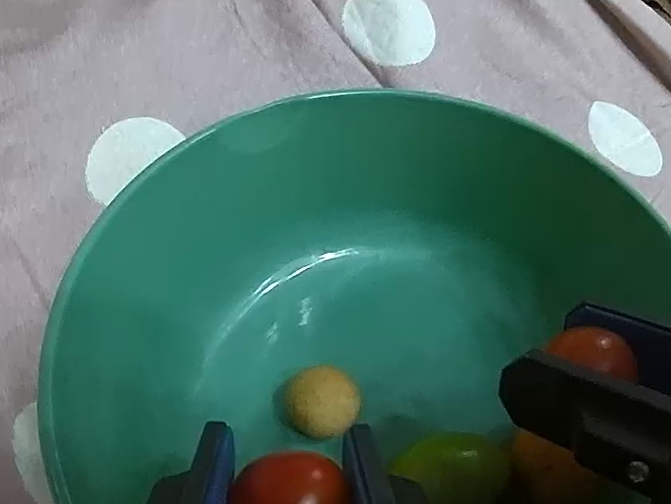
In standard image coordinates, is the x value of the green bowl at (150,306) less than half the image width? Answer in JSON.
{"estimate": "yes"}
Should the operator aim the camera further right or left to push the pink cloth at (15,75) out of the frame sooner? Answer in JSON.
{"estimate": "right"}
